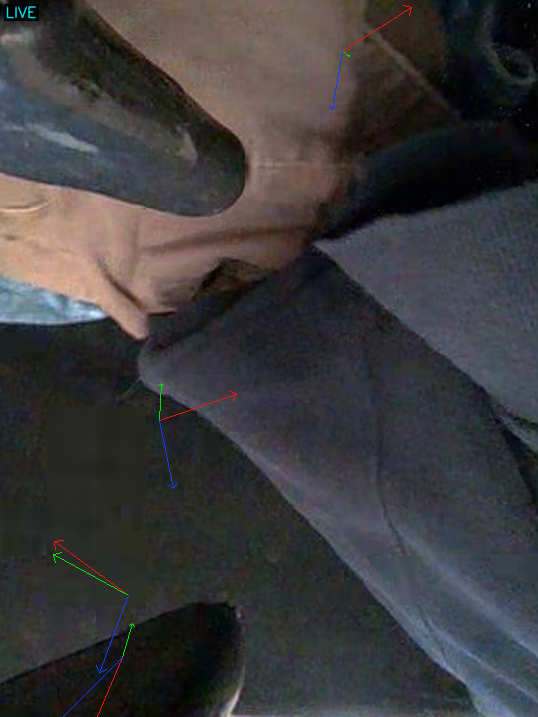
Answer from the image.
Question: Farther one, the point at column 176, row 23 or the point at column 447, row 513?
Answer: The point at column 447, row 513

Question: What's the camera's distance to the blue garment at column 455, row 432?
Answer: 133 mm

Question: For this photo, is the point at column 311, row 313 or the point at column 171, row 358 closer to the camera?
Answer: The point at column 311, row 313

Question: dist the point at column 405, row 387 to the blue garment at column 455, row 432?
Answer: 15 mm

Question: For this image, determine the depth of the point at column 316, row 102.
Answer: 128 mm

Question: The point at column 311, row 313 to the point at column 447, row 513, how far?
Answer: 53 mm

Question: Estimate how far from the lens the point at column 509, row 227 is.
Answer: 84 mm

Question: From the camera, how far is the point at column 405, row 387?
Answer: 130 mm

